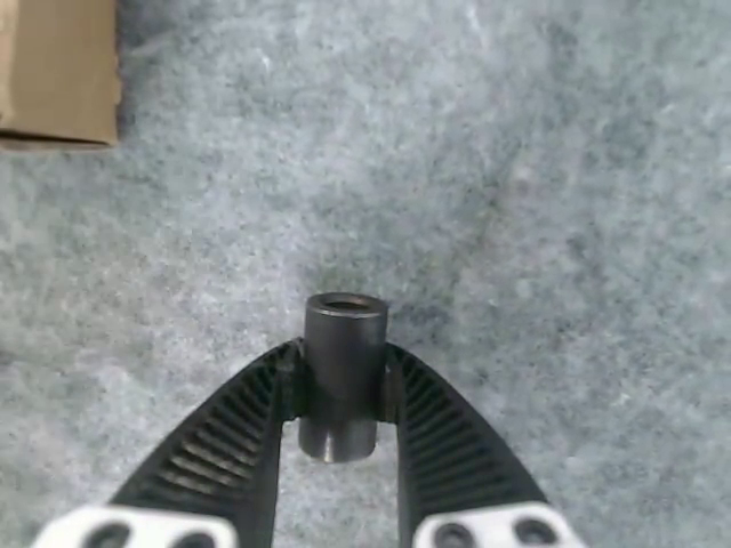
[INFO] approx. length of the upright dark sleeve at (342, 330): 39 mm
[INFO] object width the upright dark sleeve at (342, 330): 16 mm
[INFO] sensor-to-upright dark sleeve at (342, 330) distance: 111 mm
